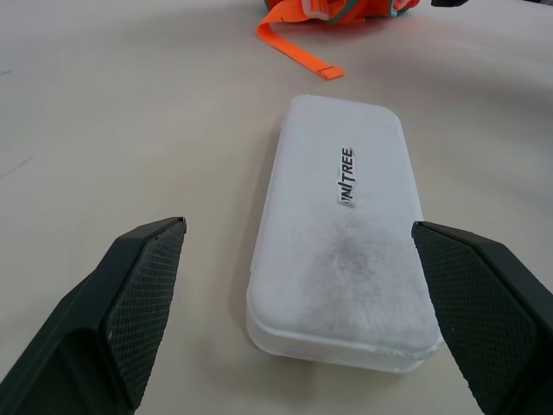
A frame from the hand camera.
The distance from the camera to pixel (276, 393) is 4.7 inches.
The photo places pixel (102, 361) at a depth of 2.3 inches.
Ranking pixel (300, 392) and pixel (250, 44) by depth, the farther comes out as pixel (250, 44).
Pixel (152, 245) lies at roughly 3.0 inches from the camera.
